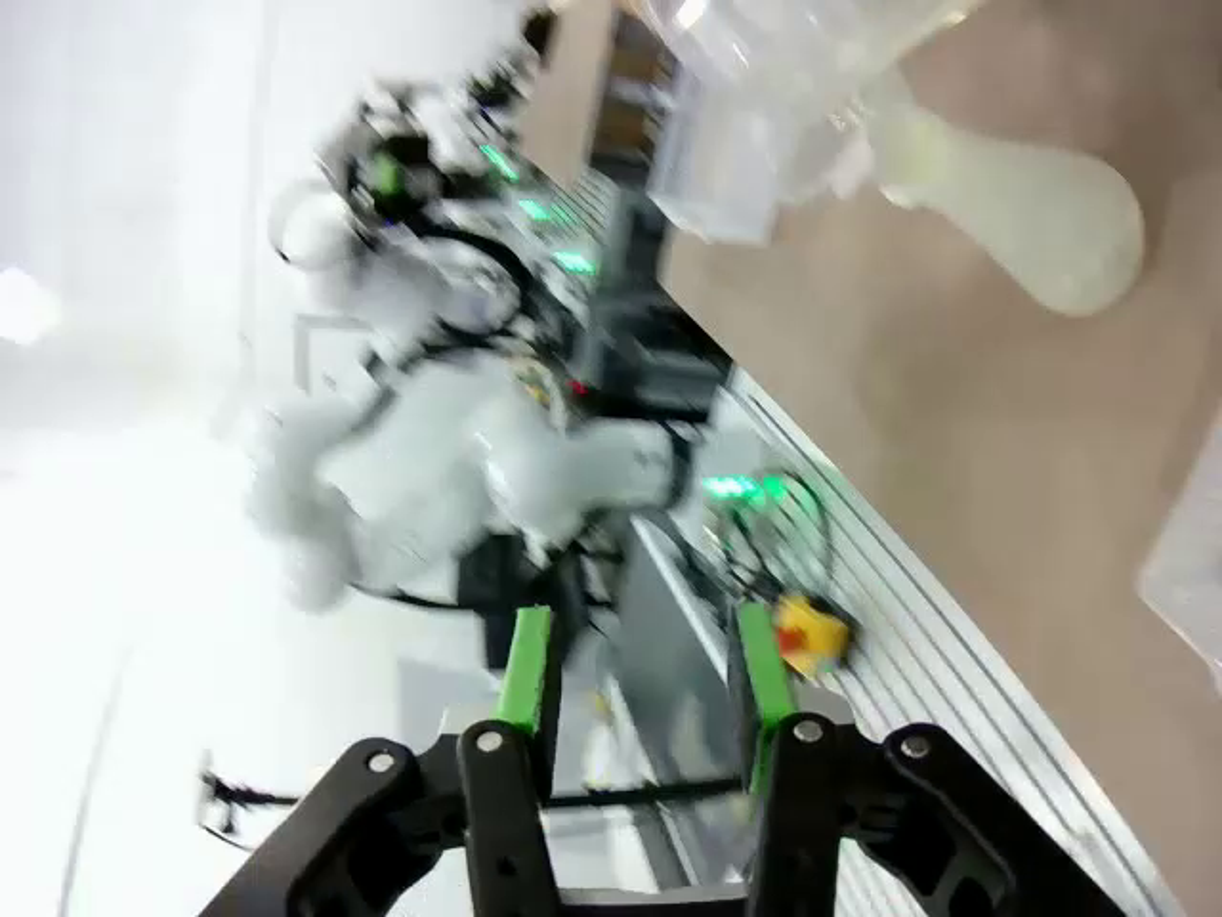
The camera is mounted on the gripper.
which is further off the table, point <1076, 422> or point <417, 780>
Of point <1076, 422> and point <417, 780>, point <417, 780> is higher.
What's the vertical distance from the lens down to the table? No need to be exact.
The camera is 39 centimeters above the table.
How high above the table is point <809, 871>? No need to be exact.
Point <809, 871> is 34 centimeters above the table.
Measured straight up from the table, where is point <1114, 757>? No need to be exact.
Point <1114, 757> is 0 centimeters above the table.
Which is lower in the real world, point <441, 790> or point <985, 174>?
The one that's lower is point <985, 174>.
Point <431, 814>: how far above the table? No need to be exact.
Point <431, 814> is 39 centimeters above the table.
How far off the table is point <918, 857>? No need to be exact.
Point <918, 857> is 32 centimeters above the table.
